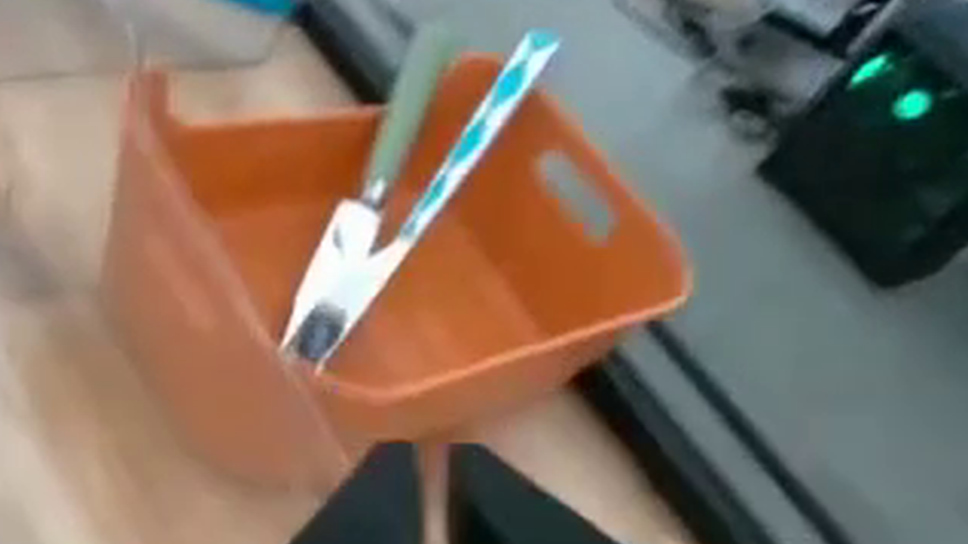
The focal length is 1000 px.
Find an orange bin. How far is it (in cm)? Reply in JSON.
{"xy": [545, 264], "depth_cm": 43.8}
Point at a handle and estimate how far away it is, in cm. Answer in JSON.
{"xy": [432, 50], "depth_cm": 43.5}
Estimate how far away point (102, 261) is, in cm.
37.3
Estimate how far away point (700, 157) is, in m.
2.669
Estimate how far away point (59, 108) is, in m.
0.417
